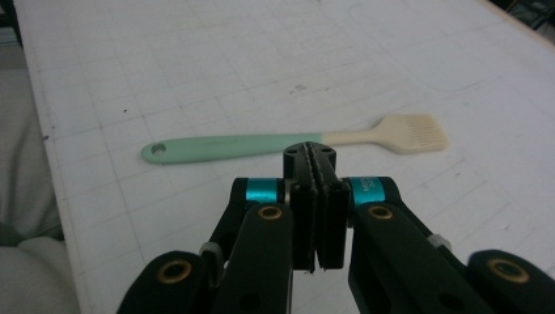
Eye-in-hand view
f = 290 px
1. 3cm wide hole, the green handle pass or not
yep
2. When you look at this picture and think about how far things are from the camera, which would you say is nearer, the green handle or the spatula?
the green handle
3. How far is the green handle seen at (x=190, y=149) from the spatula seen at (x=409, y=134)?
approximately 15.3cm
4. What's the end-to-end length of the green handle?
approximately 10.9cm
